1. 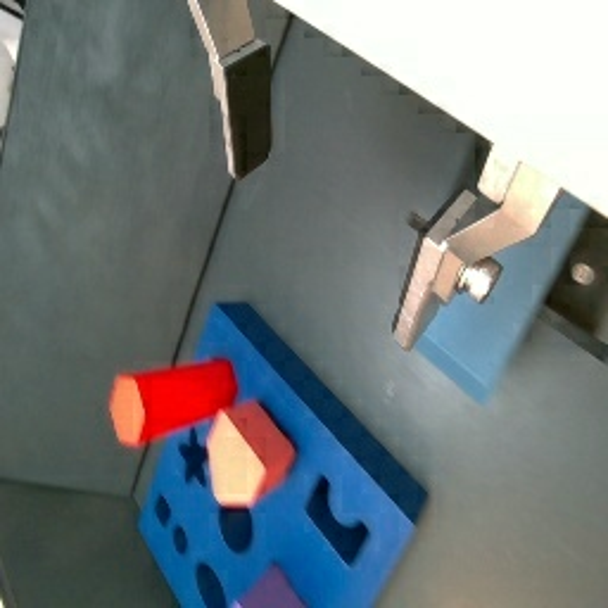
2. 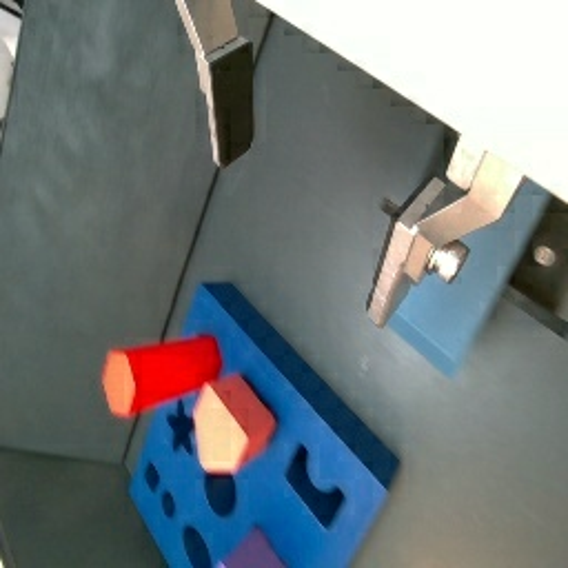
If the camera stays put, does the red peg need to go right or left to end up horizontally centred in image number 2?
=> right
